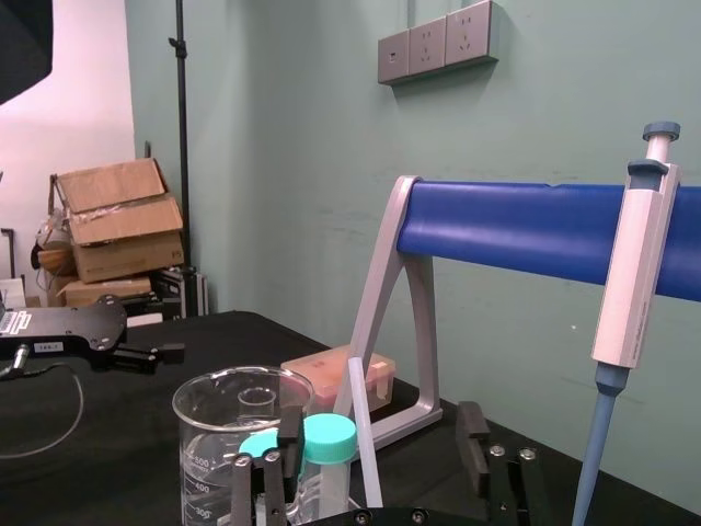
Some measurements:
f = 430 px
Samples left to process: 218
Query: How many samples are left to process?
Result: 218 samples
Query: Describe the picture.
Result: A pipette hangs on a rack over a black-covered table with a glass beaker, capped containers and a pink box, with cardboard boxes stacked in the background.
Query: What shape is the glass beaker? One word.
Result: Cylindrical
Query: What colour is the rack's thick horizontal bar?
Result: Blue
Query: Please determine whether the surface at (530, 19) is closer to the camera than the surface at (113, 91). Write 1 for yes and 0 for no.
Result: 1
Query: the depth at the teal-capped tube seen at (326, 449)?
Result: 9.1 in
